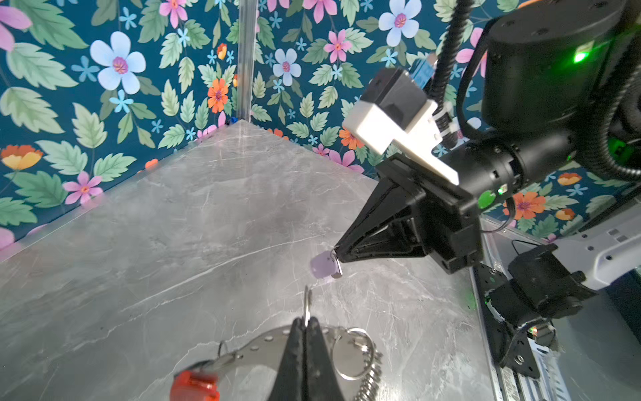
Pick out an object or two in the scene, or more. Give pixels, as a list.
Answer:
- keys (324, 266)

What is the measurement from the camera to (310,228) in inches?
18.52

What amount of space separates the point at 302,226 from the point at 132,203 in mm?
320

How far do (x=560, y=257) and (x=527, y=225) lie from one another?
1.258 feet

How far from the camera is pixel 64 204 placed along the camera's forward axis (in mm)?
379

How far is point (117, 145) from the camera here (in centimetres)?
42.5

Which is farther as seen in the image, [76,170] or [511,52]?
[76,170]

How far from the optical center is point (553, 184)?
561mm

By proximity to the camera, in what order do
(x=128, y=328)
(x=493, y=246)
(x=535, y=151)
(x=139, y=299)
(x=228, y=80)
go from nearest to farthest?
(x=535, y=151) < (x=128, y=328) < (x=139, y=299) < (x=493, y=246) < (x=228, y=80)

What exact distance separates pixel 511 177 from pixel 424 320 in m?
0.307

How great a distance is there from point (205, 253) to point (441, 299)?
0.441 metres

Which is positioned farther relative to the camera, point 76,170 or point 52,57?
point 76,170

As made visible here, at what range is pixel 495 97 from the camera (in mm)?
163

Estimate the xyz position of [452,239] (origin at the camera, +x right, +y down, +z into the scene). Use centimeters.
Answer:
(10.6, 2.5, 16.3)

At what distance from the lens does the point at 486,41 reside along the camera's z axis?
6.26 inches

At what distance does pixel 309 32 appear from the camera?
0.576m

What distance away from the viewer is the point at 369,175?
73.8 cm

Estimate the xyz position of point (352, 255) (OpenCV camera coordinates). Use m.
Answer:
(0.042, 0.046, 0.210)
